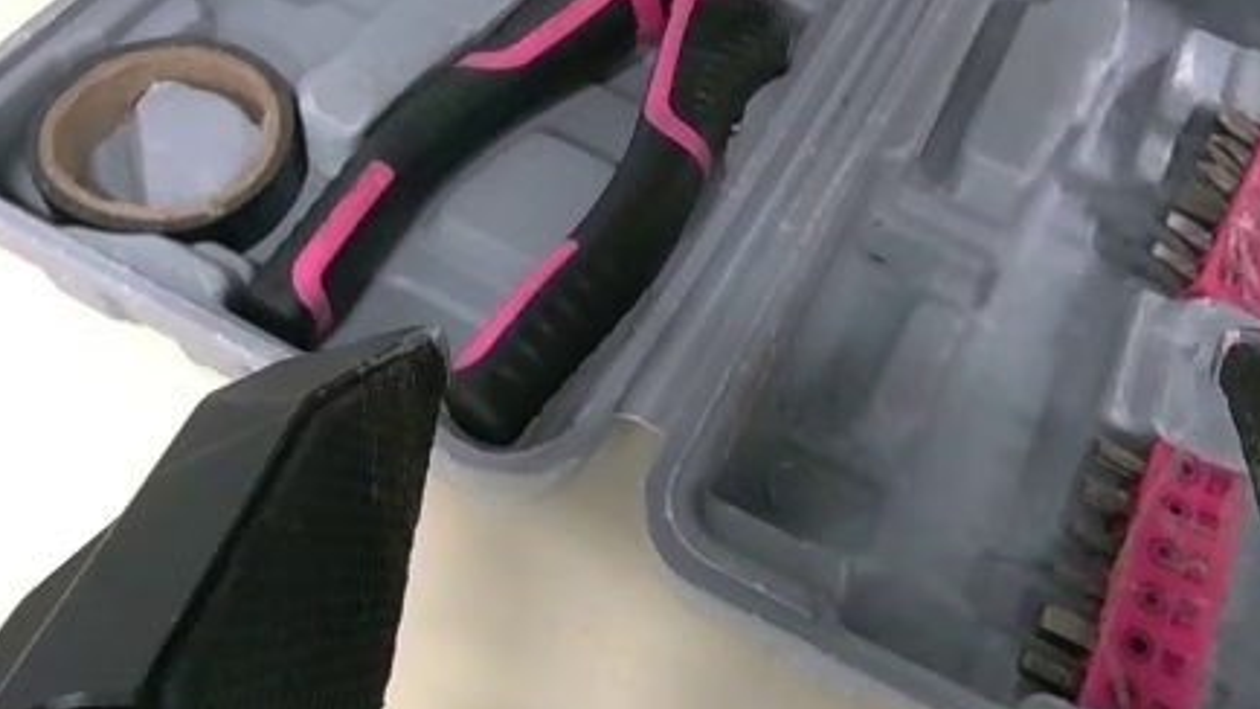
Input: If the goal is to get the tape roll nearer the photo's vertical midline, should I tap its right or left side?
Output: left
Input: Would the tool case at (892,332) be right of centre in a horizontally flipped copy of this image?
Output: no
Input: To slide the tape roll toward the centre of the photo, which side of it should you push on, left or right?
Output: left
